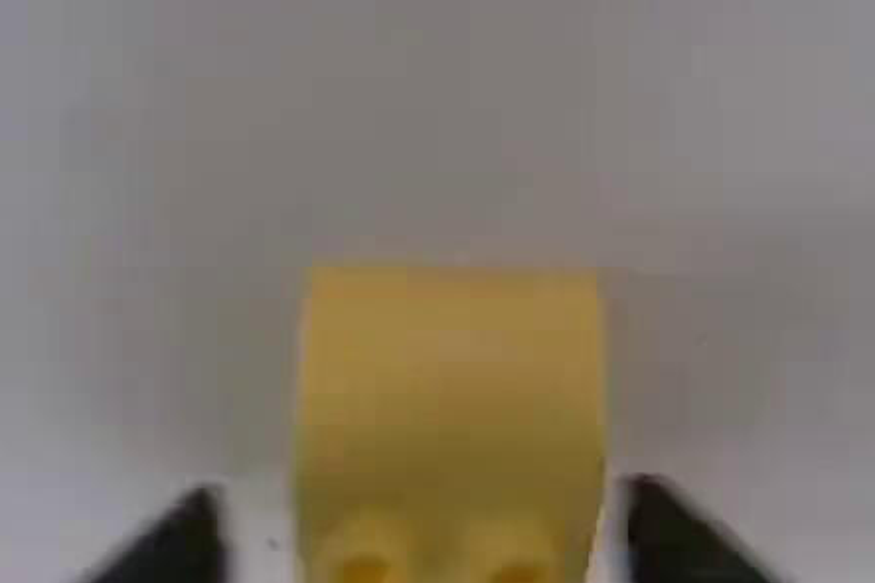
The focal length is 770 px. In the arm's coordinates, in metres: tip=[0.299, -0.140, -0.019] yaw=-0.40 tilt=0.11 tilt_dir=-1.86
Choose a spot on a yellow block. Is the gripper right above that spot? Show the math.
Yellow block: at (447, 435)
Going straight down, the gripper lands at: (427, 522)
Gap right in the image ≈ 0.002 m
Gap up in the image ≈ 0.025 m
Image right, in the arm's axes = (cos(yaw), sin(yaw)) = (cos(-0.40), sin(-0.40)) = (0.921, -0.389)
Image up, in the arm's axes = (-sin(yaw), cos(yaw)) = (0.389, 0.921)
Move = gap right · image right + gap up · image up = 0.002 · (0.921, -0.389) + 0.025 · (0.389, 0.921) = (0.012, 0.022) m
Goal = tip + move = (0.299, -0.140) + (0.012, 0.022) = (0.311, -0.118) m
Distance to move = √(0.012² + 0.022²) = 0.025 m
Lined up (within 0.02 m)? 0.025 ≥ 0.02, so no
